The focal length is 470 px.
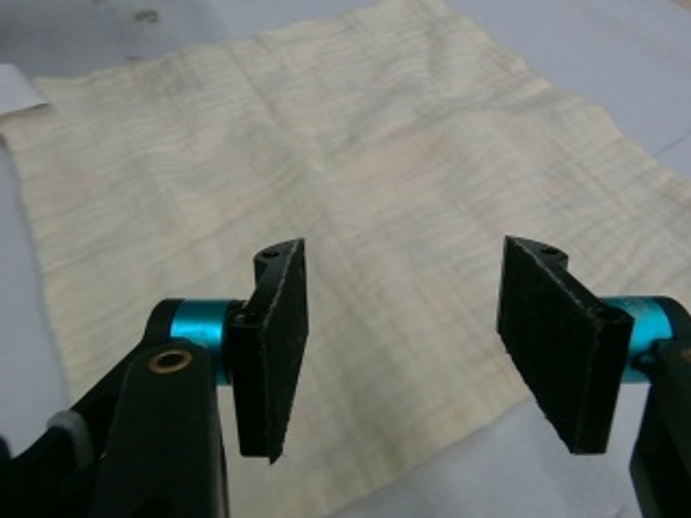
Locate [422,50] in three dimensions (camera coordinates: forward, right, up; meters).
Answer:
(0.305, 0.050, 0.136)

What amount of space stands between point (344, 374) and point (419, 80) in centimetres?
19.3

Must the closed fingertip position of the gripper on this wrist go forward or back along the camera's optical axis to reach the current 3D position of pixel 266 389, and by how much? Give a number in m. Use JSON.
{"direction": "back", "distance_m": 0.040}

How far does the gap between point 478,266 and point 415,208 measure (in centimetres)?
4.2

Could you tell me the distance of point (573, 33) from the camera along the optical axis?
0.31m

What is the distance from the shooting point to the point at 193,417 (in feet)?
0.19

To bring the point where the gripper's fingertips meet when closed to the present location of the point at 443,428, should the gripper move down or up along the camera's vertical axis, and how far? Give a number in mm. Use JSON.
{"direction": "down", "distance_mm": 53}

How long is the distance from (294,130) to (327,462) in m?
0.17

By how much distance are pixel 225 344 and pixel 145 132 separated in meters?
0.23

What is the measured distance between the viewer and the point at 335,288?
0.20 metres

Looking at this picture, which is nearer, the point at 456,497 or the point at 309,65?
the point at 456,497

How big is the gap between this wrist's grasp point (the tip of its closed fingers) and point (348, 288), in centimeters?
8.7

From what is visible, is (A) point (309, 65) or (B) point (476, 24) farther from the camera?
(B) point (476, 24)

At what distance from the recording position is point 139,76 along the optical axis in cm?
29.8

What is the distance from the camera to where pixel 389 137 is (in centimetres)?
25.5

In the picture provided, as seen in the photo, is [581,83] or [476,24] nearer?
[581,83]

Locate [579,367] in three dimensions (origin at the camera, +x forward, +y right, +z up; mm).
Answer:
(74, 37, -17)

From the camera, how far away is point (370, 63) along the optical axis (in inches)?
11.71

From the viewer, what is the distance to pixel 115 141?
0.26 m

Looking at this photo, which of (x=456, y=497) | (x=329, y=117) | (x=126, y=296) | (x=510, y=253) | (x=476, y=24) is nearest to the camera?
(x=510, y=253)

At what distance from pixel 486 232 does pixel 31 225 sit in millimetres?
215

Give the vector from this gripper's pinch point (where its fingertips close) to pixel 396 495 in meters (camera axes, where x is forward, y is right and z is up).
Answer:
(0.039, 0.005, -0.070)

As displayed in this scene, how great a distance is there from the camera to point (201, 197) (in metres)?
0.23

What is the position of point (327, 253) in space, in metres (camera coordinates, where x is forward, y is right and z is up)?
(0.209, -0.008, 0.002)

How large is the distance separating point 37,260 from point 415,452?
183mm

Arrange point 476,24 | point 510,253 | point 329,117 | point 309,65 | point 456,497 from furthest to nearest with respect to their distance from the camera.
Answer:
point 476,24 → point 309,65 → point 329,117 → point 456,497 → point 510,253

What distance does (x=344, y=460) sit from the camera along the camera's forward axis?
0.16m
